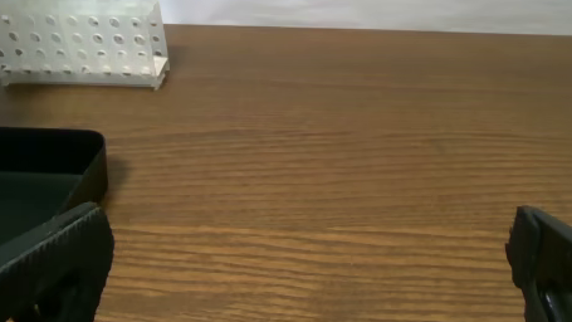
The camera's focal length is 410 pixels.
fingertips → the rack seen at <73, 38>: 0.439 metres
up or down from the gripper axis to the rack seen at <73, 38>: down
